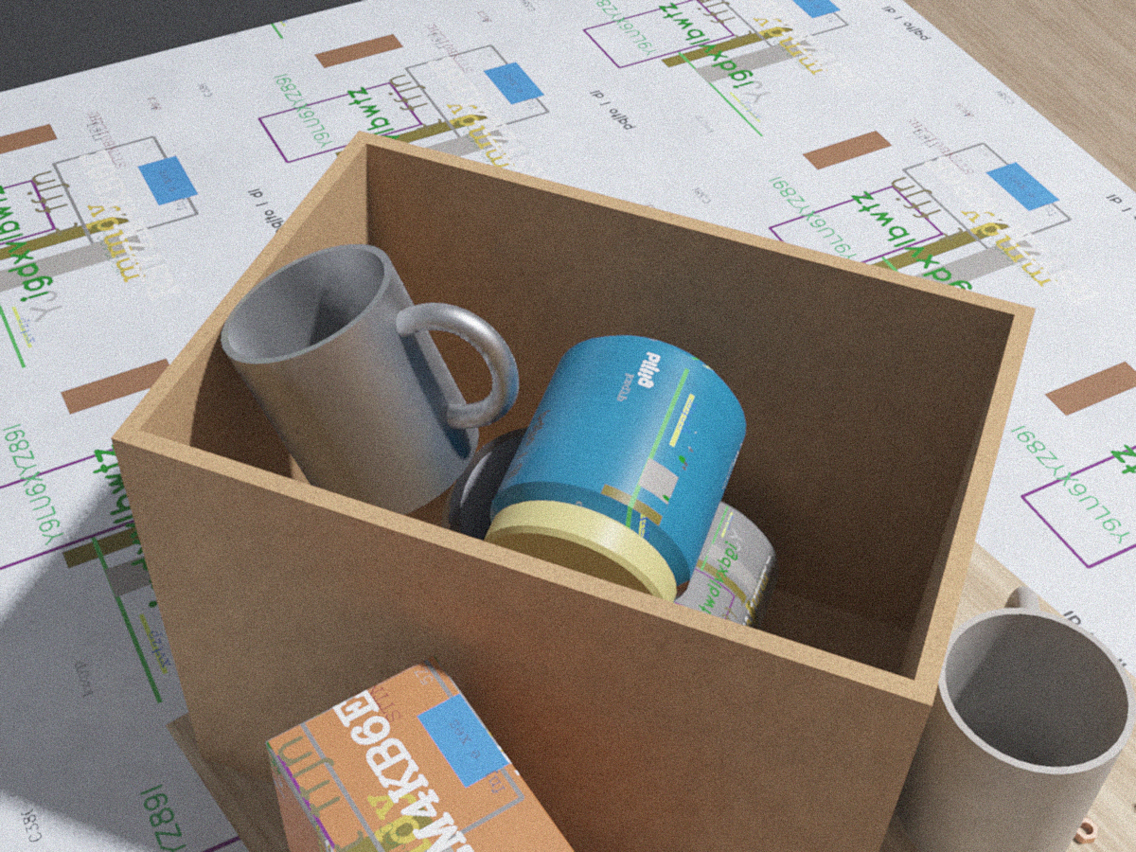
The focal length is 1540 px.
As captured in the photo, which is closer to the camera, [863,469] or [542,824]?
[542,824]

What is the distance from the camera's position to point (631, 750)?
0.571 m

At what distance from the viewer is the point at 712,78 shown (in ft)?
3.607

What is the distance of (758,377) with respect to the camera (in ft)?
2.253

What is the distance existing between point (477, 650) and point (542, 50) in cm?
65.9

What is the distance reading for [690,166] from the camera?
40.52 inches

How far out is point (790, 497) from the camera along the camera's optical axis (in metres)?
0.734

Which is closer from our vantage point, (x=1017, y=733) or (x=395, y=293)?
(x=395, y=293)

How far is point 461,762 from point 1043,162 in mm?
691

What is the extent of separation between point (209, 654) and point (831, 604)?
0.314 m

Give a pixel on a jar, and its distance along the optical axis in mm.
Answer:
(622, 466), 572 mm

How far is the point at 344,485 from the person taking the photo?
0.598 meters

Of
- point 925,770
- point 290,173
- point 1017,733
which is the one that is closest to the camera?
point 925,770

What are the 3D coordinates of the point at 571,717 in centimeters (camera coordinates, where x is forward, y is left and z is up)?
(57.0, -0.1, -10.8)

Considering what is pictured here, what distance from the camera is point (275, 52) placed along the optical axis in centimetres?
110.7

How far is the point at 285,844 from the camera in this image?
68.6 centimetres

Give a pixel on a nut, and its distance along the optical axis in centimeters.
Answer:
(1091, 830), 69.8 centimeters

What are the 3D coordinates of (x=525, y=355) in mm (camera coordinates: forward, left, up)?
(733, 20, 34)

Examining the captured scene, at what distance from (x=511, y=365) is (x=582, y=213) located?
0.360 feet
